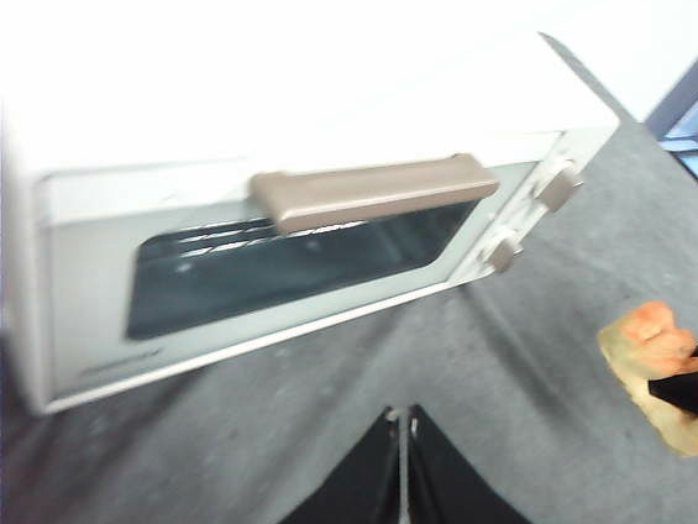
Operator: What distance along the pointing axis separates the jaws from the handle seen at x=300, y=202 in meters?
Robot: Approximately 0.114 metres.
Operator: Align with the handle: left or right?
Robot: Left.
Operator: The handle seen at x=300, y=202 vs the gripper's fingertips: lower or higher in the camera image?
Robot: Higher.
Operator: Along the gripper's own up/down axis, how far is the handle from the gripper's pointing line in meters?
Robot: 0.024 metres up.
